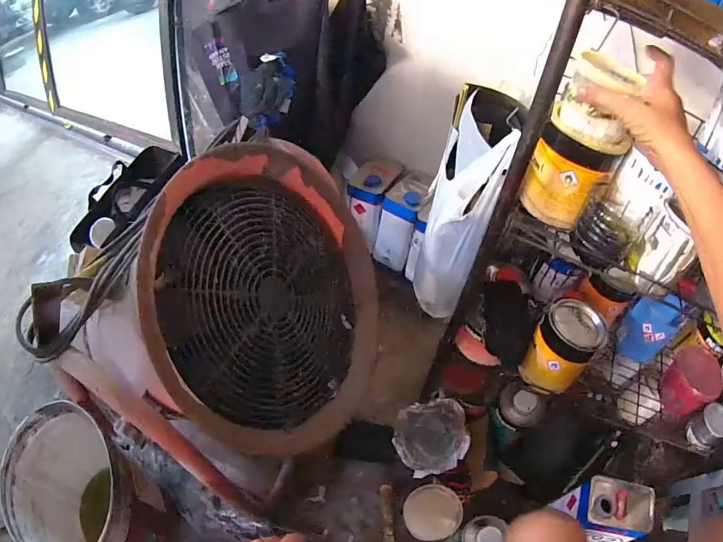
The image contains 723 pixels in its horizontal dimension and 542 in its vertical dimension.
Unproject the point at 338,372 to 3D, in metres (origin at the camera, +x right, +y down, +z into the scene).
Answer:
(-0.041, 0.174, 0.690)

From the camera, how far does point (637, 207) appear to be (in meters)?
0.409

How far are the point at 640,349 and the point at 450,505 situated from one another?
0.490 meters

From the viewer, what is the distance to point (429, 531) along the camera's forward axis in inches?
27.71

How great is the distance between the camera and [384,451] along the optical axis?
0.859 meters

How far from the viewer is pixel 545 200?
456 mm

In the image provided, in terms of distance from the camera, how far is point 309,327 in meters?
0.663

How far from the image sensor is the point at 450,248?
53.5 cm

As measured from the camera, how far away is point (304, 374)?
63.6cm

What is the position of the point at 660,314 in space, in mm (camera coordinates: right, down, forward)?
(511, 68, 564)

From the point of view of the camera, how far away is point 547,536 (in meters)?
0.378

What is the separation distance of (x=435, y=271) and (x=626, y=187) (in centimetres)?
29.2

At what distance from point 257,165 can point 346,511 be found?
70.0cm

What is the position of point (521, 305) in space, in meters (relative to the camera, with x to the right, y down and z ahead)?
(0.282, 0.059, 0.679)

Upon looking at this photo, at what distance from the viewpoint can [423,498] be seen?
0.714 metres

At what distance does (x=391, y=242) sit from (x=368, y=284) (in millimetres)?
381
